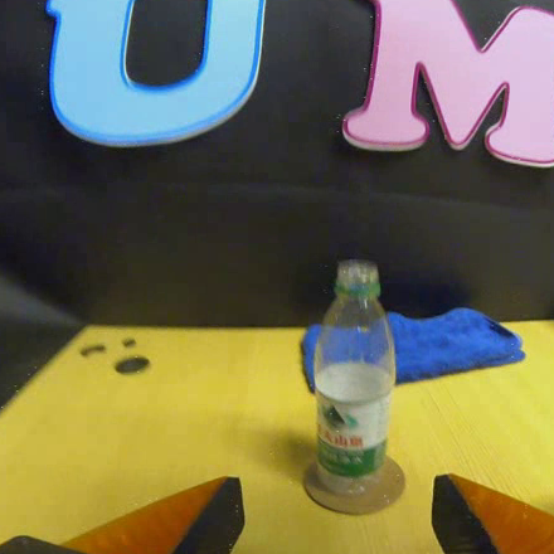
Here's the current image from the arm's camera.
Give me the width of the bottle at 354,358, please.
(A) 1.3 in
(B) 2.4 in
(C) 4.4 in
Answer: B
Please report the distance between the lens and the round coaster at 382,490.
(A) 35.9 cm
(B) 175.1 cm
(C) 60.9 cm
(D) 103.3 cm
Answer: A
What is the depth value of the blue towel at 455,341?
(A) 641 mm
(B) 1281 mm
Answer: A
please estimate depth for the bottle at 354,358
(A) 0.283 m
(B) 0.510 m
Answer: A
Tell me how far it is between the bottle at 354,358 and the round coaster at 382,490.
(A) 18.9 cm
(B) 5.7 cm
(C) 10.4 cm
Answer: A
